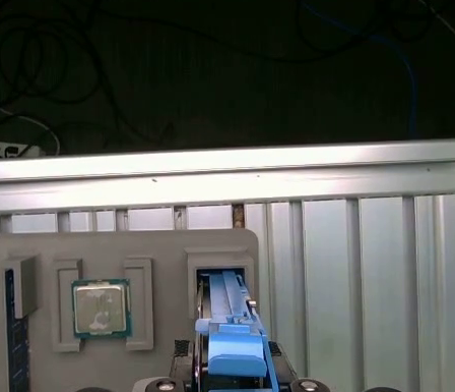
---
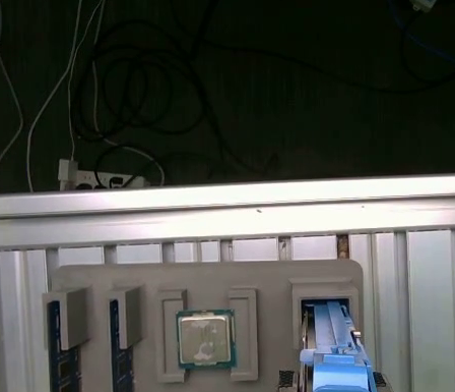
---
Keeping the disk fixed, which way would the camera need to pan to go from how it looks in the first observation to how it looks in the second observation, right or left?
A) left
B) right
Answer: A
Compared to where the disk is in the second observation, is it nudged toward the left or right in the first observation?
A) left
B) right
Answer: A
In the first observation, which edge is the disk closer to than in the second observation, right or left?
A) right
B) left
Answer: B
